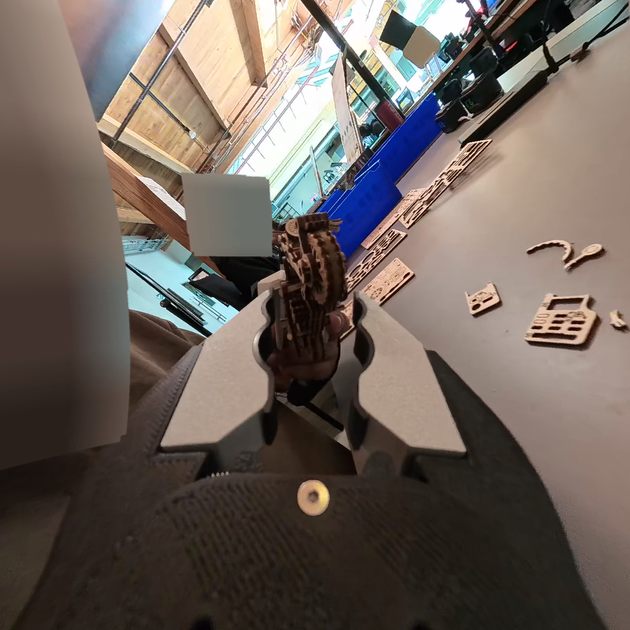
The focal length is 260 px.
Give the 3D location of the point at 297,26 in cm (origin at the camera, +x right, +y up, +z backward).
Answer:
(-32.7, 526.9, -483.1)

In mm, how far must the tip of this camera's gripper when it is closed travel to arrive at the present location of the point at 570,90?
461

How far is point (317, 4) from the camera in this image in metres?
1.32

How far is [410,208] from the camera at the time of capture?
53.3 cm

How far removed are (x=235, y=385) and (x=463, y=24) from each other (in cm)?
361.8

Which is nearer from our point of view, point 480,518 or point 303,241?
point 480,518

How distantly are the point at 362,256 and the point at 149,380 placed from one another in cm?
46.5

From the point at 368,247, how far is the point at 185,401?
558 millimetres

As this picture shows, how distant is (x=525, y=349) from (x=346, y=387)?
169 millimetres

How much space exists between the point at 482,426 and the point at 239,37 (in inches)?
234.53

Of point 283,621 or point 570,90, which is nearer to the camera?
point 283,621

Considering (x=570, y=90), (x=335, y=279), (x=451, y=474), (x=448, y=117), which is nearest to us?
(x=451, y=474)

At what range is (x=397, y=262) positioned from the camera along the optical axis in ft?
1.31

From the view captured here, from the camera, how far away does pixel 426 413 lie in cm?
7.0

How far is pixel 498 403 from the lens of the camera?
15.2cm

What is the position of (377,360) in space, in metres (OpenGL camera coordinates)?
(0.021, -0.015, -0.087)

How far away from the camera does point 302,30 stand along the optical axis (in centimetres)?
469.3

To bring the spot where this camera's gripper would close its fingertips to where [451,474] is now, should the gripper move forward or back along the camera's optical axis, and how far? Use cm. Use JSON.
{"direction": "back", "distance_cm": 9.5}

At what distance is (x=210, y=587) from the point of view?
4.0 cm

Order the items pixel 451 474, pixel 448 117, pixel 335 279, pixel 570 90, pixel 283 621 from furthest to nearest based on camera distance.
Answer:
pixel 448 117 > pixel 570 90 > pixel 335 279 > pixel 451 474 > pixel 283 621

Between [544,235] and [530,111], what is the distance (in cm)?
32.9

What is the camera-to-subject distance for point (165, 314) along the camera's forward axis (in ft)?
13.40

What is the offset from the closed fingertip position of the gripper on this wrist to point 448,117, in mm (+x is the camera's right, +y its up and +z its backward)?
(344, 494, -528)

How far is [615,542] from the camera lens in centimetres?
9.1

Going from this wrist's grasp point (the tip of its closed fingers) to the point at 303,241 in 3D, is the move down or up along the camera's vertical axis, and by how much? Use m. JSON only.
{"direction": "up", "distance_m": 0.020}

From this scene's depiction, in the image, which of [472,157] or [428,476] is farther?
[472,157]

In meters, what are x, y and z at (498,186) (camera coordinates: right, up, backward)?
(0.222, 0.156, -0.320)
